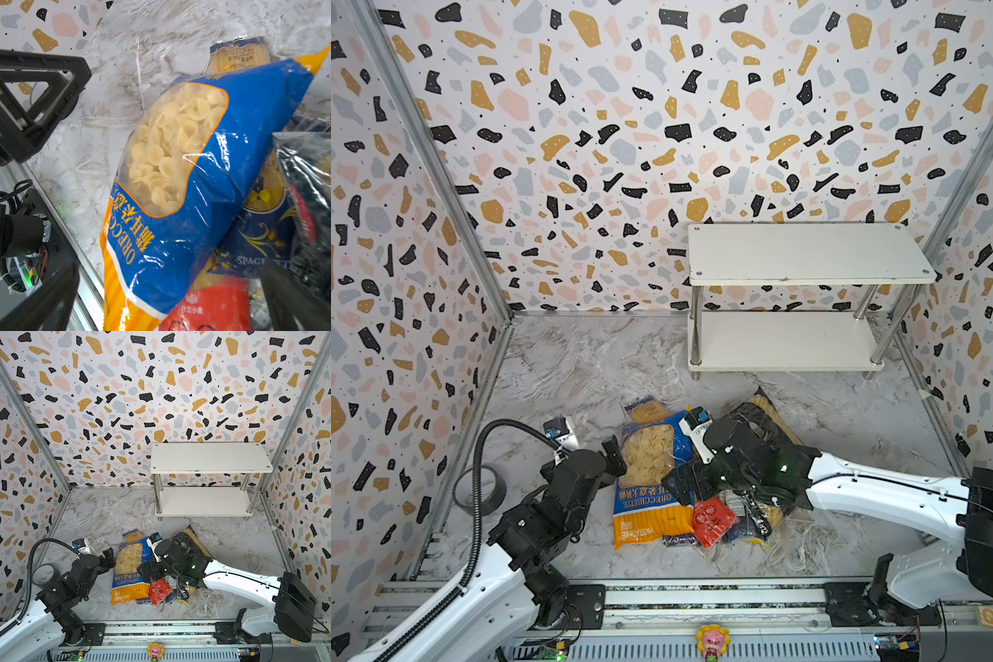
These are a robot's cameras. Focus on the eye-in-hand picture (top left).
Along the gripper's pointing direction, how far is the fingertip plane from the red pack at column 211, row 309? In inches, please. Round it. 1 in.
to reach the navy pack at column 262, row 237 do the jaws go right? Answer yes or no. Yes.
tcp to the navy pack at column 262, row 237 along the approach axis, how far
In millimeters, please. 46 mm.
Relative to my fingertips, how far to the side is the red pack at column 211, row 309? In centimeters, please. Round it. Right 4 cm.
